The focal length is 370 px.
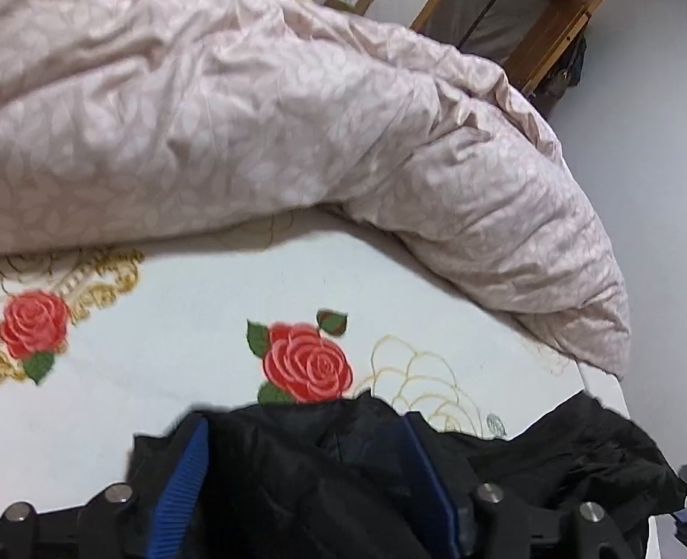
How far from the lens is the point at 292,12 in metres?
0.389

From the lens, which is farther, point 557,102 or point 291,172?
point 557,102

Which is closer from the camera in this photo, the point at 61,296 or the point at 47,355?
the point at 47,355

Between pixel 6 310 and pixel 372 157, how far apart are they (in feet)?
1.345

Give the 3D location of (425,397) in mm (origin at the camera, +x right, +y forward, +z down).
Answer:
(89, 374, 123)

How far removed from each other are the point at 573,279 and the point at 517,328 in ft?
0.449

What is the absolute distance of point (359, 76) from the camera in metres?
0.353

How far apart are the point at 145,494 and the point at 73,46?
28.0 cm

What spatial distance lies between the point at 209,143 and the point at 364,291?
0.817 ft

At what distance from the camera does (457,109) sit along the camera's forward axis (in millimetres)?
457

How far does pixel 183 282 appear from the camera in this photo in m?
0.313

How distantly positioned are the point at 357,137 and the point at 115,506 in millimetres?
387

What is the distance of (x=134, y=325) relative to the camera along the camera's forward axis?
10.16 inches

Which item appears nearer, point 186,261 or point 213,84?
point 213,84

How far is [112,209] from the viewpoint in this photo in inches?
9.78

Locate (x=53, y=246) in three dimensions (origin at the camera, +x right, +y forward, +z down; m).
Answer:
(-0.245, 0.245, -0.037)

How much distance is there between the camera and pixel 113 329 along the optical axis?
0.245 m

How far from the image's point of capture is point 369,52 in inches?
19.07

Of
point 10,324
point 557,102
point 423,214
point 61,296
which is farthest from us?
point 557,102

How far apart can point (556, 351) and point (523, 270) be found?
225mm

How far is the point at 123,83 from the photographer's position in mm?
213

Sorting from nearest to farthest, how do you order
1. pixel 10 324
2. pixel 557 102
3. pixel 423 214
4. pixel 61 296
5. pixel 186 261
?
pixel 10 324 → pixel 61 296 → pixel 186 261 → pixel 423 214 → pixel 557 102

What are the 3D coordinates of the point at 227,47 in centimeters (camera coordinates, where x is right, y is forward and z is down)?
(-9.5, 27.3, -21.1)
